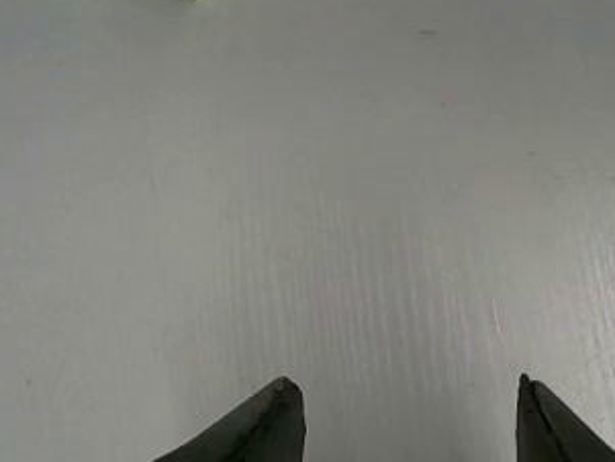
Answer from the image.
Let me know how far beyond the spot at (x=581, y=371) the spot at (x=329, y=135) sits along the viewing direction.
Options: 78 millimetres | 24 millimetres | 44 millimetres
44 millimetres
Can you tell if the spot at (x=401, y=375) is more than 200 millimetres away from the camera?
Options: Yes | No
Yes
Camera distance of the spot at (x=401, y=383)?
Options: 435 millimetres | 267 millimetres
267 millimetres
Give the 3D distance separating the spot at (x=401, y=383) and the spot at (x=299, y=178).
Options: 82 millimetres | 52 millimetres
82 millimetres
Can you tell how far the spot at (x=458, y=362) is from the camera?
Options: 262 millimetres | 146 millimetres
262 millimetres
